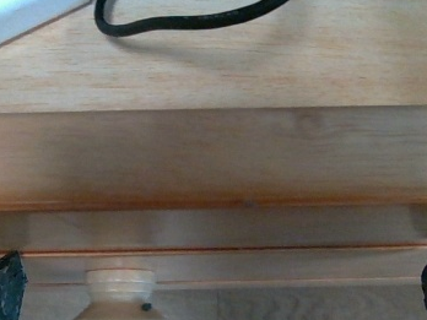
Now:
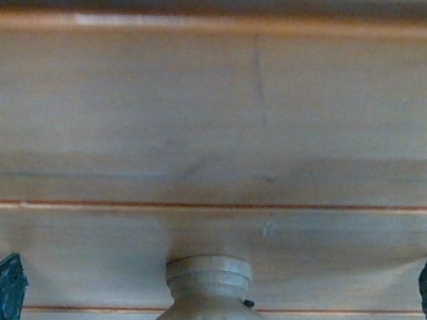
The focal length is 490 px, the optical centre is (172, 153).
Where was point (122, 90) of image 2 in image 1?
out of view
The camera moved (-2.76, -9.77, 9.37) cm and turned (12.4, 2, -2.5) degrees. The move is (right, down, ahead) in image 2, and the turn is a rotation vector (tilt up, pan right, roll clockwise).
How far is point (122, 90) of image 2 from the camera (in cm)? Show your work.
In image 1: out of view, so can't triangulate
Estimated depth ≈ 5.8 cm
